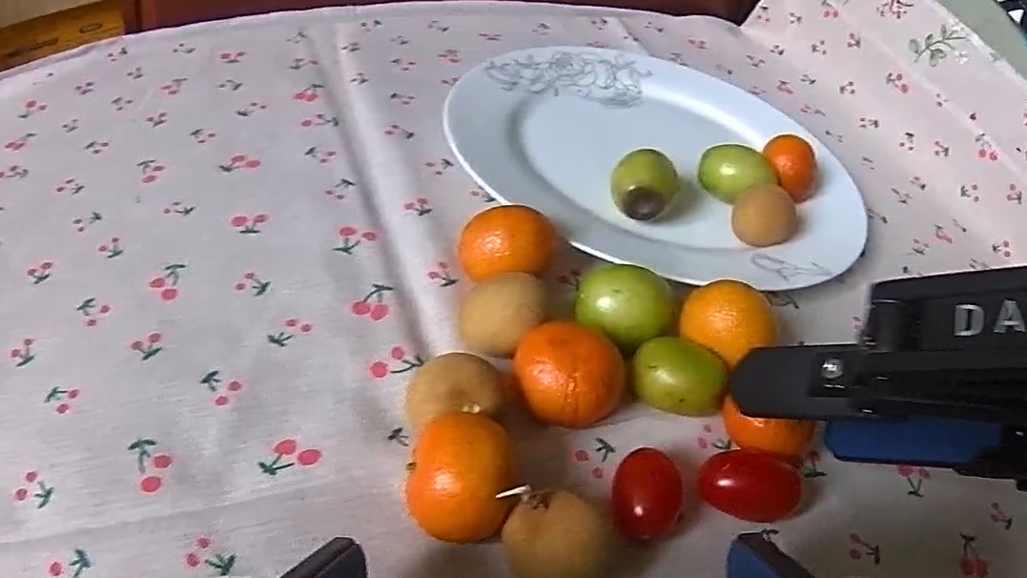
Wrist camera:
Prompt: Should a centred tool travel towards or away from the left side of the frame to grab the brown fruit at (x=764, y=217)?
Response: away from

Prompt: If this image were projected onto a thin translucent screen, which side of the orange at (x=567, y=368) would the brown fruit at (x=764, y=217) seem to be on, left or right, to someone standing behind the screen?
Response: left

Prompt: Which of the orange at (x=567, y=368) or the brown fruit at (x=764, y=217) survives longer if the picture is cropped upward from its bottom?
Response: the brown fruit

